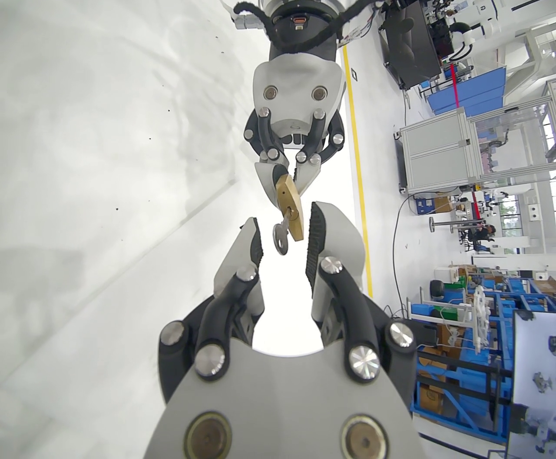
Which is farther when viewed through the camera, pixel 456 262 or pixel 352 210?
pixel 456 262

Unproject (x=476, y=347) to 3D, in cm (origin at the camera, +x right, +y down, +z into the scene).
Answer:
(208.9, 135.7, 202.0)

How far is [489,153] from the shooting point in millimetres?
2292

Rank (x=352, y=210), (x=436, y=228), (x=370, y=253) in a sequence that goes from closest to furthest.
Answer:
(x=352, y=210) < (x=370, y=253) < (x=436, y=228)

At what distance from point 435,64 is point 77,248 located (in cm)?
440.6

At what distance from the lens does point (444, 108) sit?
18.004 feet

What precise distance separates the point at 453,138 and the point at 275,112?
3.215m

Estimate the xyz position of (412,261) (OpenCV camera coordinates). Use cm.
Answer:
(190.7, 59.1, 292.6)

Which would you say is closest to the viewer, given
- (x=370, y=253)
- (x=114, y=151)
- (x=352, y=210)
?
(x=114, y=151)

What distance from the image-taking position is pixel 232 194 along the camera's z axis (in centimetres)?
28.8

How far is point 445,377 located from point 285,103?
309.3 cm

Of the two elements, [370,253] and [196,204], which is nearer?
[196,204]

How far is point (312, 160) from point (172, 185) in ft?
0.540

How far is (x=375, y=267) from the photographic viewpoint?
2.087 metres

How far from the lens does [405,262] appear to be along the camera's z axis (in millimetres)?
2707

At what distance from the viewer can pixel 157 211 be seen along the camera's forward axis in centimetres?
22.3

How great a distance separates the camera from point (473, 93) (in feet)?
16.530

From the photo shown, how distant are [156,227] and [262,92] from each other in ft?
0.574

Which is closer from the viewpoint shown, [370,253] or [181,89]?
[181,89]

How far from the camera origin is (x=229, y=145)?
295 millimetres

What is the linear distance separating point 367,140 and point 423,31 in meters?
2.102

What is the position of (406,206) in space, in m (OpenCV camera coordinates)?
(1.826, -0.205, 2.949)

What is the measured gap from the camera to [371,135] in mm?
2347
